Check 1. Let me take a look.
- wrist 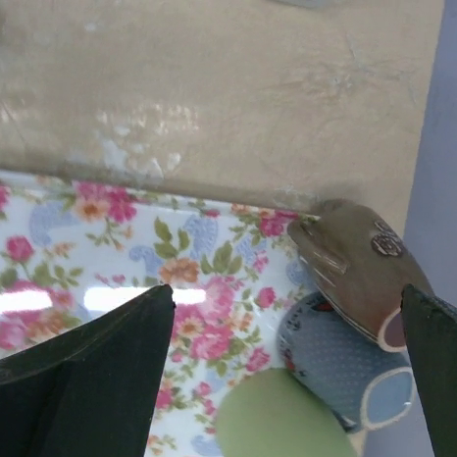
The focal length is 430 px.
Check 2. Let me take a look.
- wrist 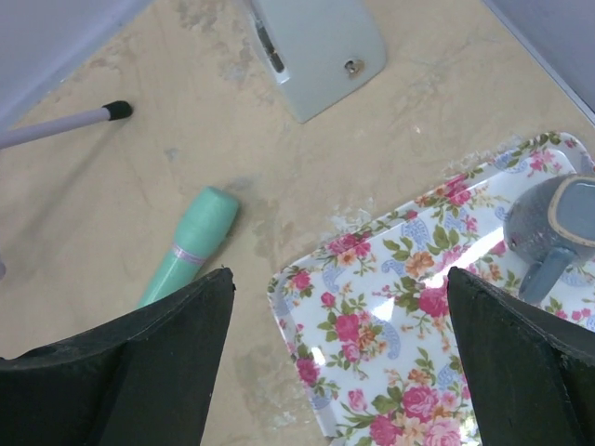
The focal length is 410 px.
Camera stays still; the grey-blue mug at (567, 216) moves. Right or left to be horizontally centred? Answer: left
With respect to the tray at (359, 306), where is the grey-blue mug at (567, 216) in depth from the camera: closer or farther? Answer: closer
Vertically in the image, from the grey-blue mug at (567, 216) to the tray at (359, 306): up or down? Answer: down
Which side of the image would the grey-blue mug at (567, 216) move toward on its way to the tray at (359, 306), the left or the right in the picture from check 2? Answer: left
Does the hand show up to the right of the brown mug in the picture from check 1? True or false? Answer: false
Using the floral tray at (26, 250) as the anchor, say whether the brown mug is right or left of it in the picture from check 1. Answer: right
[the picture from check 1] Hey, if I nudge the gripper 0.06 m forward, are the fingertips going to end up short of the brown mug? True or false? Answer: true
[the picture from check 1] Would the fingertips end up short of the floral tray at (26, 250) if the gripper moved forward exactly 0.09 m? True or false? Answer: false
